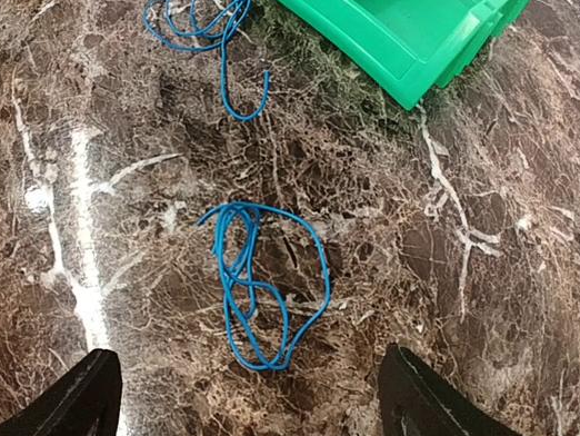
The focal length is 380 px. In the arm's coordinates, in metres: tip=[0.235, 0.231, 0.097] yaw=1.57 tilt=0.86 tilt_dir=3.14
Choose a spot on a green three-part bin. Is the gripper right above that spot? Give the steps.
Green three-part bin: at (412, 19)
Where the gripper would land: (249, 358)
Gap right in the picture ≈ 0.126 m
Gap up in the picture ≈ 0.226 m
Picture right, in the arm's axes = (cos(yaw), sin(yaw)) = (cos(1.57), sin(1.57)) = (0.001, 1.000)
Picture up, in the arm's axes = (-sin(yaw), cos(yaw)) = (-1.000, 0.001)
Move = gap right * picture right + gap up * picture up = 0.126 * (0.001, 1.000) + 0.226 * (-1.000, 0.001) = (-0.226, 0.126) m
Goal = tip + move = (0.235, 0.231) + (-0.226, 0.126) = (0.009, 0.357) m
Distance to move = sqrt((-0.226)^2 + 0.126^2) = 0.259 m
Lined up (within 0.02 m)? 0.259 >= 0.02, so no
